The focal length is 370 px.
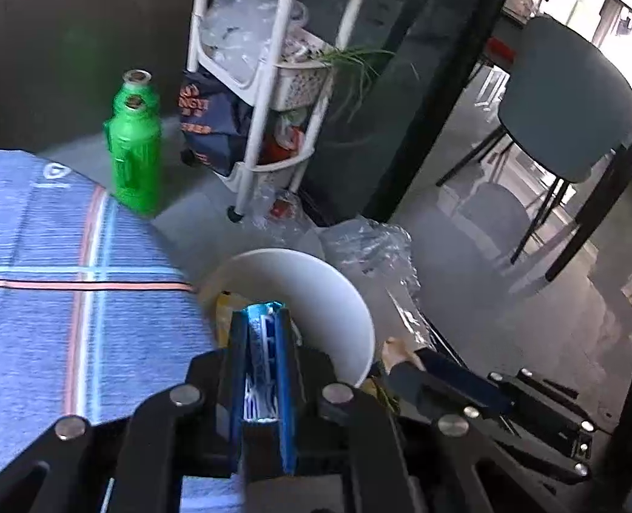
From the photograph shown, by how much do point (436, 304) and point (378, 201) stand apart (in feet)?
1.416

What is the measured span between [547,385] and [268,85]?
2.361 ft

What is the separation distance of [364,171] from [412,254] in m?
0.438

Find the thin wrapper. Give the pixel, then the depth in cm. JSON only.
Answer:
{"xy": [262, 353], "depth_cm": 11.9}

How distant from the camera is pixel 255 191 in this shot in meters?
0.977

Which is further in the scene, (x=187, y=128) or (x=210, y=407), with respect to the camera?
(x=187, y=128)

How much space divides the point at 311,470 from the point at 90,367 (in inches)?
7.92

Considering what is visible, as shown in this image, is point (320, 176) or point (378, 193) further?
point (320, 176)

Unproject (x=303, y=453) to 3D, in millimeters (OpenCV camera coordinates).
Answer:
(-1, 42, 71)

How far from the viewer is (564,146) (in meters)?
1.052

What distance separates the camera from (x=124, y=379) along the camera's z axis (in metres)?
0.212

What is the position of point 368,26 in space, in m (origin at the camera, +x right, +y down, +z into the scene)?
(0.133, -0.502, 0.713)

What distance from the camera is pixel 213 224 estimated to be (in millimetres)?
1014

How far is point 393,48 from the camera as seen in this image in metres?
0.698

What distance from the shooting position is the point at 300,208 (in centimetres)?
111.0

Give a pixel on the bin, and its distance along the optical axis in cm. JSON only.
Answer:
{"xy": [359, 310], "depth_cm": 42.8}

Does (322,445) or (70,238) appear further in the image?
(70,238)

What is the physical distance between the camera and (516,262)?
4.727 feet

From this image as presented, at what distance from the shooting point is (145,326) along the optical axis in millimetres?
238
